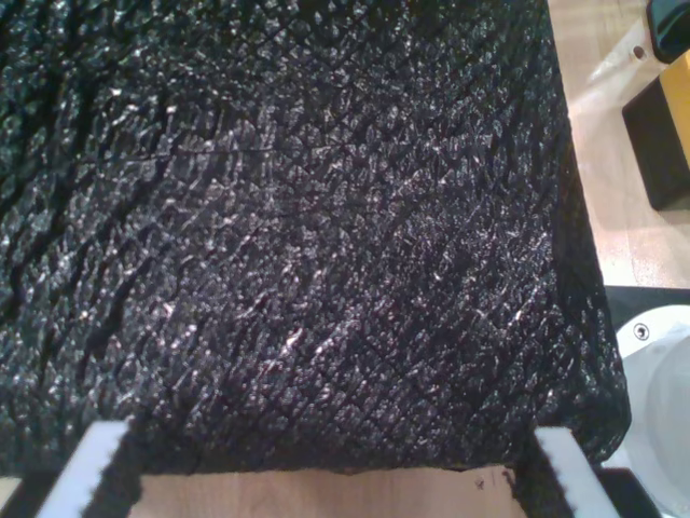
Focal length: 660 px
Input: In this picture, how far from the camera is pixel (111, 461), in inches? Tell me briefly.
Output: Around 4.4 inches.
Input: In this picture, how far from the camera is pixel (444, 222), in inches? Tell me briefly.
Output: Around 9.4 inches.
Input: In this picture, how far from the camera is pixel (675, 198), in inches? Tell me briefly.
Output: Around 14.1 inches.
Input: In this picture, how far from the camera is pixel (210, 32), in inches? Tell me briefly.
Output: Around 9.8 inches.
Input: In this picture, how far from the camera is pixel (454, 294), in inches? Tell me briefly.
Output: Around 9.0 inches.
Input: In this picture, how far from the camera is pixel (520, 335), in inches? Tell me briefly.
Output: Around 9.0 inches.
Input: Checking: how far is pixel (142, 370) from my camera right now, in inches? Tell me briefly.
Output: The depth is 7.8 inches.
